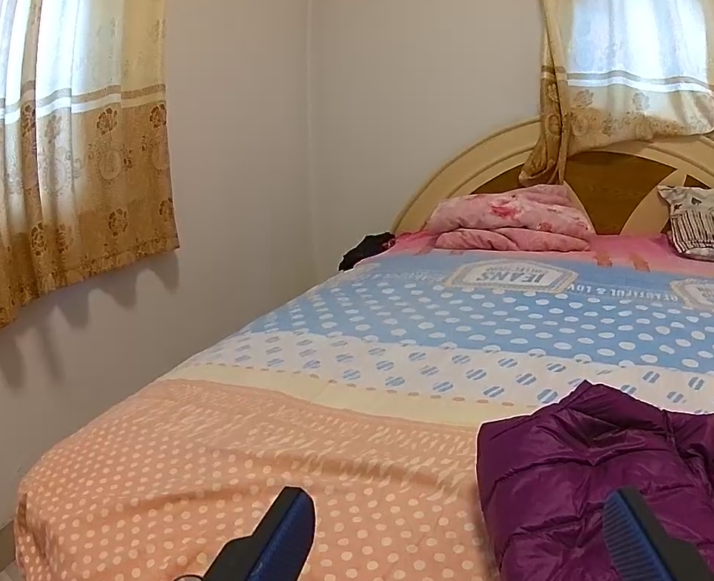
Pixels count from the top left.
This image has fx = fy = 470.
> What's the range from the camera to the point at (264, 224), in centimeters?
220.1
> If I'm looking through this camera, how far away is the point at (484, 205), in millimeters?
1558
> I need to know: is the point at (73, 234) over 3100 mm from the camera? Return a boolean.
false
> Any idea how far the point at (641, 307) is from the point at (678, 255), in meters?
0.753
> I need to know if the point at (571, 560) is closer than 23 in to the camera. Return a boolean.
true
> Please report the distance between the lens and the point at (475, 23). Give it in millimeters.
1850
